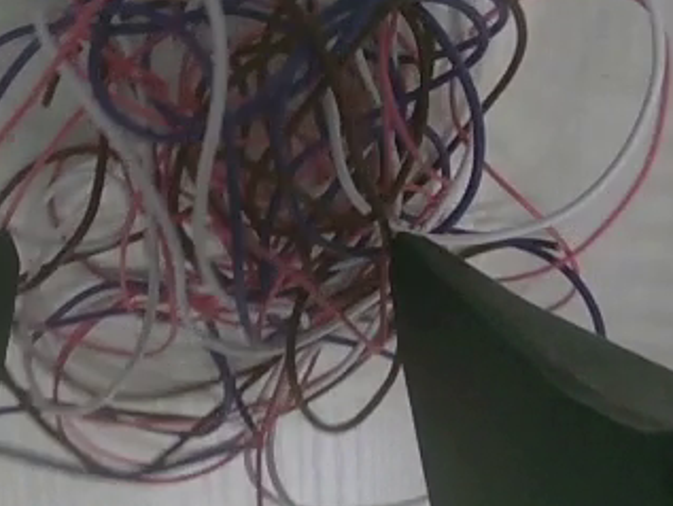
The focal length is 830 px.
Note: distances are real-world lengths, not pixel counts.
spatial distance point 446,96 to point 574,277: 5.5 centimeters.
far object point 574,277 vs point 13,124: Point 574,277.
camera range to point 287,222: 17.0 centimeters.
point 446,96 or point 665,319 farther away: Point 665,319.
